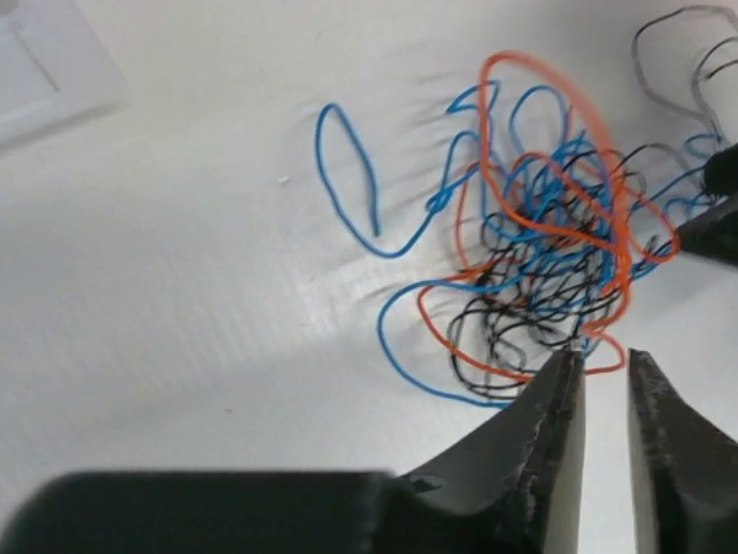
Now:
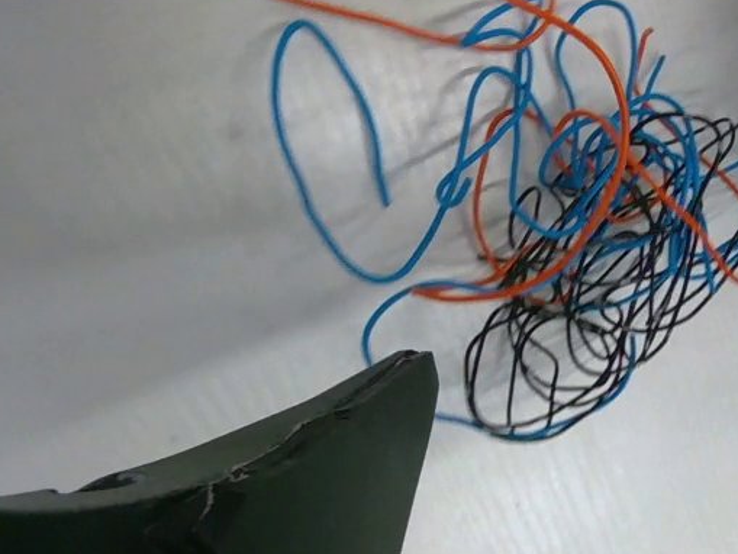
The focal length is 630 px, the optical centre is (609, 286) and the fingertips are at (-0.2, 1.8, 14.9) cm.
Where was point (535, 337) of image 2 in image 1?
[505, 337]
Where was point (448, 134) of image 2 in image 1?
[432, 181]
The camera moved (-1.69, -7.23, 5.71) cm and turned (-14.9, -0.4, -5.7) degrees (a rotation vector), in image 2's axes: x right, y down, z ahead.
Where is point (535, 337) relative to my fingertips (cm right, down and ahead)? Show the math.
Same point in image 1: (505, 337)
Lens distortion: small
With the camera's turn undone = (505, 337) rotated by (14.9, 0.4, 5.7) degrees = (512, 162)
Parallax in y = 162 − 337 = -175 px
Pixels from centre = 162 − 286 = -124 px
Depth = (focal length × move down − pixels from centre × move ahead) / parallax = (630 × (-7.23) − (-124) × 5.71) / (-175) = (-4554.9 − (-708.04)) / (-175) = -3846.86 / (-175) = 22.0 cm
Right of the camera = (x − centre x) × depth / focal length = (535 − 609) × 22.0 / 630 = -2.6 cm
Down from the camera = (y − centre y) × depth / focal length = (337 − 286) × 22.0 / 630 = 1.8 cm
From the fingertips = (right, down, depth) − fingertips = (-2.6, 1.8, 22.0) − (-0.2, 1.8, 14.9) = (-2.4, 0.0, 7.1) cm
Would closing now pinch that exact spot? no
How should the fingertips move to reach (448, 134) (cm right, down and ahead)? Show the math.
Same point in image 1: (432, 181)
Lens distortion: small
With the camera's turn undone = (432, 181) rotated by (14.9, 0.4, 5.7) degrees = (443, -18)
Parallax in y = -18 − 134 = -152 px
Pixels from centre = -18 − 286 = -304 px
Depth = (focal length × move down − pixels from centre × move ahead) / parallax = (630 × (-7.23) − (-304) × 5.71) / (-152) = (-4554.9 − (-1735.84)) / (-152) = -2819.06 / (-152) = 18.5 cm
Right of the camera = (x − centre x) × depth / focal length = (448 − 609) × 18.5 / 630 = -4.7 cm
Down from the camera = (y − centre y) × depth / focal length = (134 − 286) × 18.5 / 630 = -4.5 cm
From the fingertips = (right, down, depth) − fingertips = (-4.7, -4.5, 18.5) − (-0.2, 1.8, 14.9) = (-4.5, -6.3, 3.6) cm
Would closing now pinch that exact spot? no
